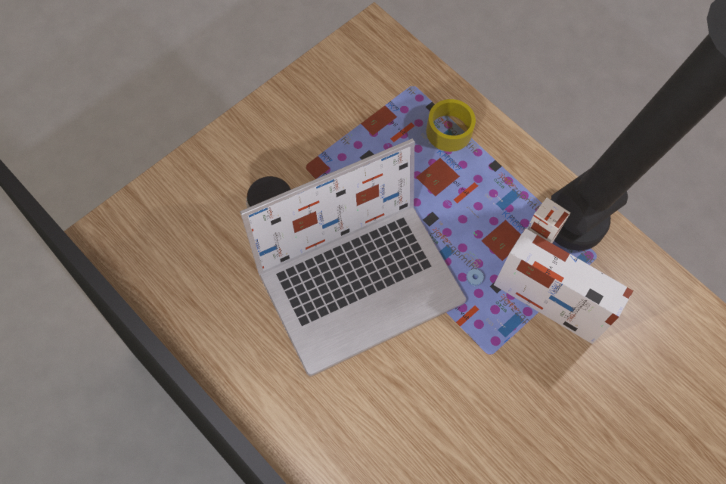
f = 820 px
So how far is the laptop at pixel x=350, y=259 from the gear at pixel x=473, y=280 in m? Digits only.
Answer:
0.23
what depth is the box at pixel x=562, y=286 at
I need it in m. Digits only.
Answer:
1.37
Let me know whether the laptop at pixel x=350, y=259 is farther from the camera than 0.9 metres. Answer yes or no.
Answer:
Yes
Figure out whether point x=261, y=51 or the gear at pixel x=473, y=280 is nearer the camera.
Answer:
gear at pixel x=473, y=280
Depth of point x=389, y=230 from the viewer in m? Digits only.
Answer:
1.54
Compute the depth of point x=629, y=377 in camera coordinates. I need it in m. Digits only.
Answer:
1.46
